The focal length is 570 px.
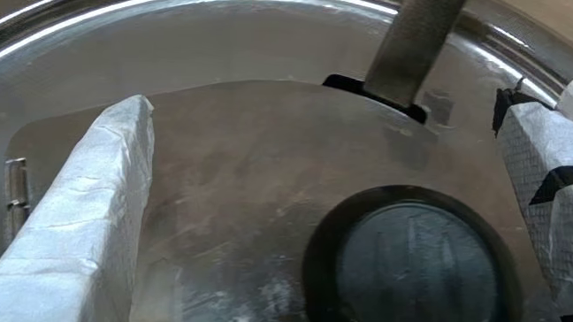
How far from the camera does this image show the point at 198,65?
6.55 inches

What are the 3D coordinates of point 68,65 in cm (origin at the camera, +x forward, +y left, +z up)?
(16.5, 6.4, 2.8)

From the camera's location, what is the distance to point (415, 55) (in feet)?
0.495

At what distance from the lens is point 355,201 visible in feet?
0.391

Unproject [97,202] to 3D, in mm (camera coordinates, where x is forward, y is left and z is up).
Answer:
(89, 29, -6)

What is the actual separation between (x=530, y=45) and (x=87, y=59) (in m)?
0.130

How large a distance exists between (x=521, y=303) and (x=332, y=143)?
61mm

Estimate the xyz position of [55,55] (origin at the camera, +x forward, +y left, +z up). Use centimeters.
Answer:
(16.6, 6.8, 3.1)

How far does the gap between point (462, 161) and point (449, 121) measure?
0.012 metres

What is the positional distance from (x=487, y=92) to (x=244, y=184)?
0.251 feet

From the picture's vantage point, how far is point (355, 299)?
10.7 centimetres

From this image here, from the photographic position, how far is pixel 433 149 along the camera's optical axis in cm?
15.3

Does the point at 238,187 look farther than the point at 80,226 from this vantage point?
Yes

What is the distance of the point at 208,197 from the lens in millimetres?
136

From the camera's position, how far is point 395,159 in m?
0.151

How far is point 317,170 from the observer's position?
0.142 m

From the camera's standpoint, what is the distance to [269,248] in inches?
4.95

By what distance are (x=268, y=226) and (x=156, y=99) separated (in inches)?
2.17

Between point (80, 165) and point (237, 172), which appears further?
point (237, 172)

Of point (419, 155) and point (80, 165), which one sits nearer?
point (80, 165)

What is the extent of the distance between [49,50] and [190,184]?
6.5 cm
